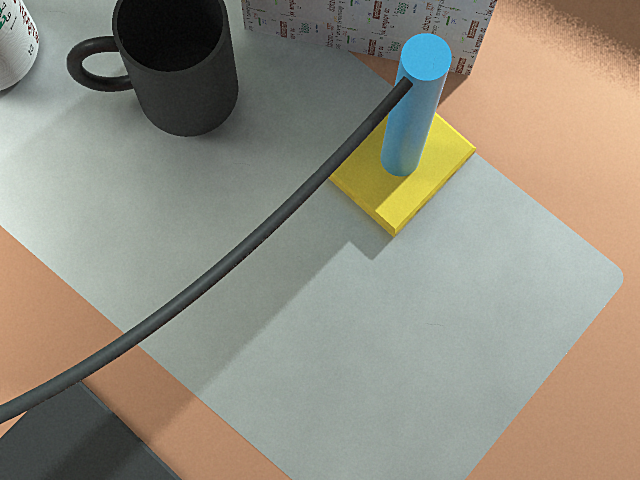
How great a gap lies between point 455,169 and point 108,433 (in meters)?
0.286

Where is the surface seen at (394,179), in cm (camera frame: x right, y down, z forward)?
(5.0, -4.1, 80.4)

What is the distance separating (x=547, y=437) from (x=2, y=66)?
1.421 feet

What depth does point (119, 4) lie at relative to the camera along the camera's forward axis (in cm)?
72.3

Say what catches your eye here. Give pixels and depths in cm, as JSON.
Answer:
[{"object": "mug", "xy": [169, 49], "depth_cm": 83.5}]

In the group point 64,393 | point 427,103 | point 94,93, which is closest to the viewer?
point 427,103

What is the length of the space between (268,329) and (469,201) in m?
0.162

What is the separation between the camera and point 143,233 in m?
0.809

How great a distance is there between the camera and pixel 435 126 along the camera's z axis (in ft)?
2.667

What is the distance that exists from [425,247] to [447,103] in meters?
0.104

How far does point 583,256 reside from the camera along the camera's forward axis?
0.809 metres

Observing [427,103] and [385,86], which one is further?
[385,86]

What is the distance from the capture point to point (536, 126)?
0.830 m

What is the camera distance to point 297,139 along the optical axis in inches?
32.49

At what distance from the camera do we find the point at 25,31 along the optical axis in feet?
2.611

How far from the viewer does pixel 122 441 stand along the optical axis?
30.01 inches

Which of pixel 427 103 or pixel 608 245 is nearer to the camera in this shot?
pixel 427 103

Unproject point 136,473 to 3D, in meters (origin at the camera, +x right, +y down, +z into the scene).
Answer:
(-0.116, 0.147, 0.758)
